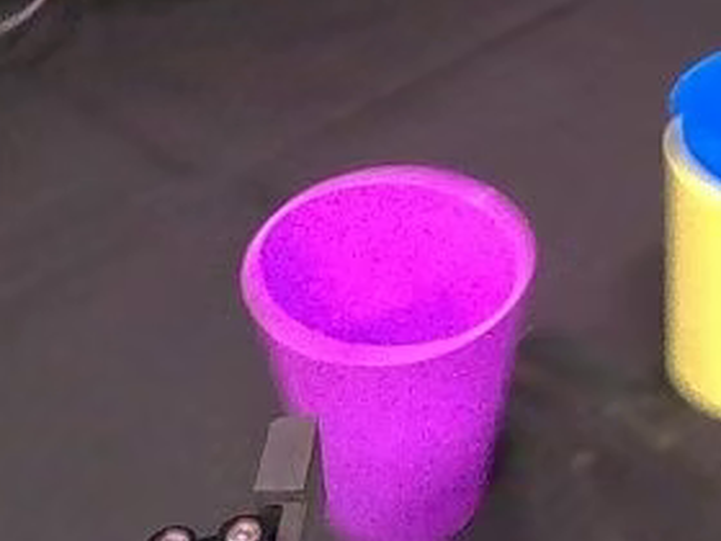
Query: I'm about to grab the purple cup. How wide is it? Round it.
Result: ~6 centimetres
